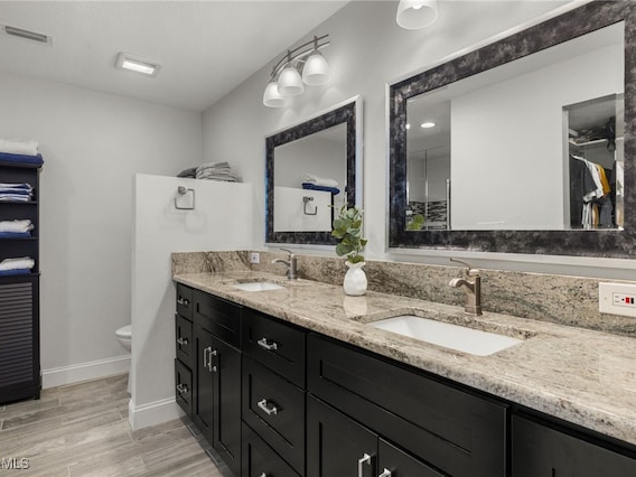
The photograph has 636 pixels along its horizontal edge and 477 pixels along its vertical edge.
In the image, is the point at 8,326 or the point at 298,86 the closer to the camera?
the point at 298,86

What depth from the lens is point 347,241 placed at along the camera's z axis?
172 centimetres

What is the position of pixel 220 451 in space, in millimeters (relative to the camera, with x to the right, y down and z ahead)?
(-503, 1092, 1840)

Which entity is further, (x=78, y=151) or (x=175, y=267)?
(x=78, y=151)

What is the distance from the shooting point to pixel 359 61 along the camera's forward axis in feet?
6.31

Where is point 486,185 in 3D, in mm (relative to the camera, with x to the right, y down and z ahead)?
(647, -205, 1403)

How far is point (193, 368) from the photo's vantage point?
2.19m

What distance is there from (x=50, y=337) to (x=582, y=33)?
379 centimetres

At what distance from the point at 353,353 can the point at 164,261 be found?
183cm

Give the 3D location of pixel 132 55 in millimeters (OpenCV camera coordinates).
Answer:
(-1292, -1276, 2489)

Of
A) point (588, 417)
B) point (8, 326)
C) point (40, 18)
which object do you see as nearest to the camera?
point (588, 417)

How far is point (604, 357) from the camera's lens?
0.85 meters

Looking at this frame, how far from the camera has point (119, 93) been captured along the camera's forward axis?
10.4ft

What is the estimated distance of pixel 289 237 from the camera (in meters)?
2.46

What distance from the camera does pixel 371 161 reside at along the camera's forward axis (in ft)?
6.09

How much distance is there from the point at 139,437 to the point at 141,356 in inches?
18.8

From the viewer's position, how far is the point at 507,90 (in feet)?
4.39

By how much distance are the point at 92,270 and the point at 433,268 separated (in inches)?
114

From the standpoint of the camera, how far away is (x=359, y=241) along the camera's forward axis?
67.7 inches

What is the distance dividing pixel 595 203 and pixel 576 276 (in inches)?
9.1

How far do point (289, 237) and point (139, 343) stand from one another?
47.8 inches

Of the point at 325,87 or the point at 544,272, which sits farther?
the point at 325,87

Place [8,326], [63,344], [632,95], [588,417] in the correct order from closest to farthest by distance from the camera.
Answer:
[588,417]
[632,95]
[8,326]
[63,344]
